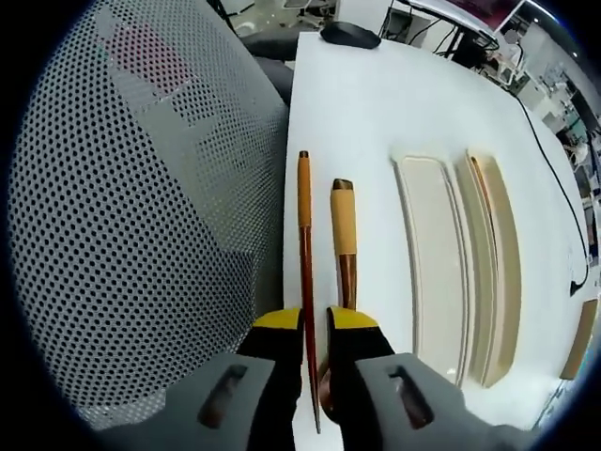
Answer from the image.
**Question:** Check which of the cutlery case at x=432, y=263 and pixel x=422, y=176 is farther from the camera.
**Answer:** pixel x=422, y=176

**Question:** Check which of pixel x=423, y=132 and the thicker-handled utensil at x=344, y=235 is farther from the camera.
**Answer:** pixel x=423, y=132

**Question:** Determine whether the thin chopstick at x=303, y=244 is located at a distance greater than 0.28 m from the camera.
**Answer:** no

